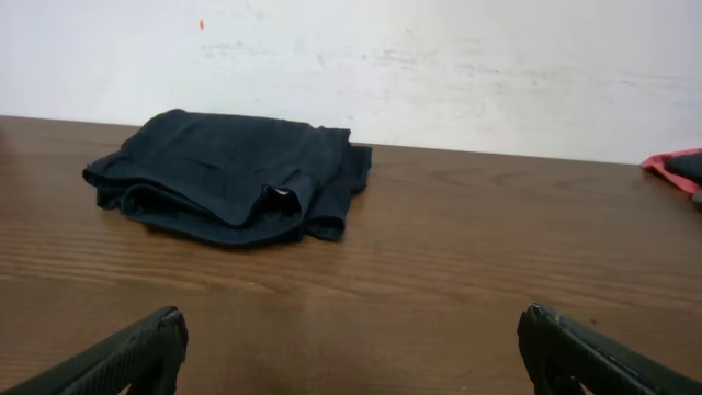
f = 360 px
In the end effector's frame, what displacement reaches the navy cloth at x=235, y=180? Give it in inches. Go 5.5in left, 3.6in down and 12.2in forward.
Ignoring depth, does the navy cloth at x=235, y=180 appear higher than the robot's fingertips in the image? Yes.
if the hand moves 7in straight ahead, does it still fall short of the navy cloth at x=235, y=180 Yes
